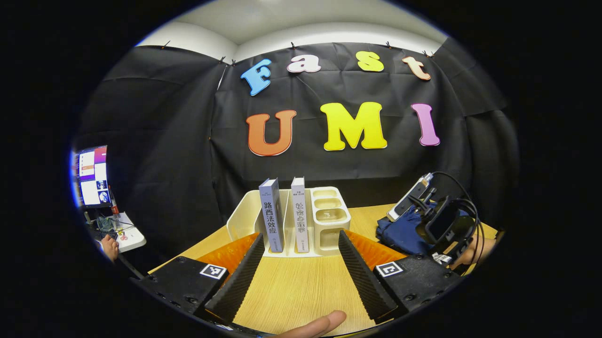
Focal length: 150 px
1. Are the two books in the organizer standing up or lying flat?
Standing upright
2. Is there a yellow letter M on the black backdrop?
Yes, there's a yellow M on the backdrop.
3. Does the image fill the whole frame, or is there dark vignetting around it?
There's heavy black vignetting around a round fisheye view.
4. distance from the spot at <399, 235> to the spot at <314, 265> (m)? Number only.
0.288
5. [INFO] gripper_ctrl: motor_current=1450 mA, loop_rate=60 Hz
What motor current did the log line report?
The log reported a motor current of 1450 mA.
